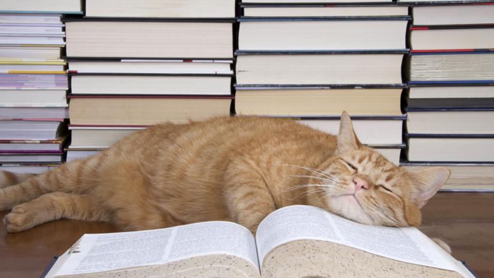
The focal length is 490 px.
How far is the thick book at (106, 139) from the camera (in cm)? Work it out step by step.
Edges: (69, 128), (144, 128)
Actual size ≈ 34.2 cm
Apparent size = 144 − 69 = 75 px
Depth = focal length × actual size / apparent size = 490 × 34.2 / 75 = 223.4 cm
